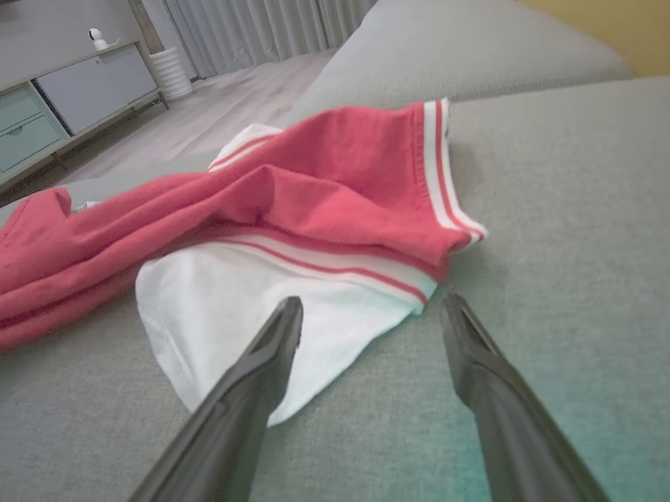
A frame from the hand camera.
* **real distance the white sleeve at column 255, row 313 to the point at column 155, row 260:** 6 cm
* **the white sleeve at column 255, row 313 depth estimate:** 16 cm
* **range the point at column 207, row 107 to the point at column 642, row 160:** 285 cm
* **more distant: the point at column 155, row 260 or the point at column 320, row 452:** the point at column 155, row 260
